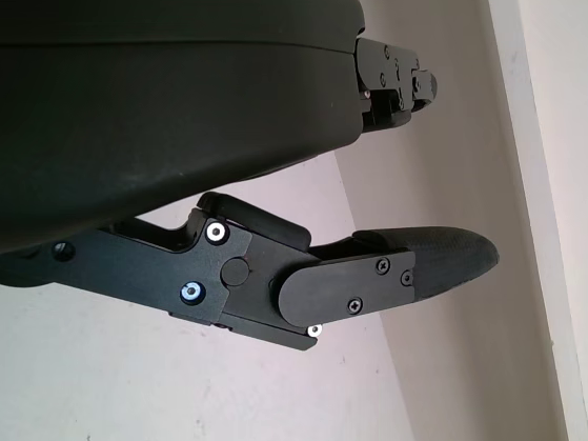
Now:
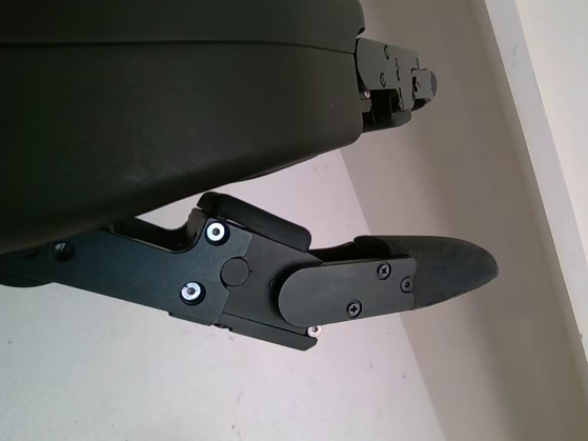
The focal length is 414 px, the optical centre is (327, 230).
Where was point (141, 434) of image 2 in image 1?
[104, 429]
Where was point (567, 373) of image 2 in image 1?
[536, 377]
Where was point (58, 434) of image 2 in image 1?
[17, 430]
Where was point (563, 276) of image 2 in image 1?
[541, 286]
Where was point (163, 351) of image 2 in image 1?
[131, 347]
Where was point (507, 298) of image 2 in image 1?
[485, 301]
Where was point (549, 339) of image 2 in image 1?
[522, 344]
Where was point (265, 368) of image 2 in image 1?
[236, 364]
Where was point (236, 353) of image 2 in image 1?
[206, 348]
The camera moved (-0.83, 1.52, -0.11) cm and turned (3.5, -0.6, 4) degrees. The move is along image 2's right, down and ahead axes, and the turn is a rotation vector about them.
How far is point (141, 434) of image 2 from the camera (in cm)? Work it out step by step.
In image 1: (104, 429)
Lens distortion: small
Without the rotation = (104, 429) rotated by (-3.5, 0.6, -4) degrees = (118, 475)
Shift in y = 475 - 434 = 41 px
Pixels from centre = 475 - 230 = 245 px
Depth = (focal length * move down - pixels from centre * move ahead) / shift = (414 * 1.52 - 245 * (-0.11)) / 41 = (629.28 - (-26.95)) / 41 = 656.23 / 41 = 16.0 cm
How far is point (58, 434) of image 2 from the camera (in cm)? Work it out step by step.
In image 1: (17, 430)
Lens distortion: small
Without the rotation = (17, 430) rotated by (-3.5, 0.6, -4) degrees = (29, 482)
Shift in y = 482 - 434 = 48 px
Pixels from centre = 482 - 230 = 252 px
Depth = (focal length * move down - pixels from centre * move ahead) / shift = (414 * 1.52 - 252 * (-0.11)) / 48 = (629.28 - (-27.72)) / 48 = 657 / 48 = 13.7 cm
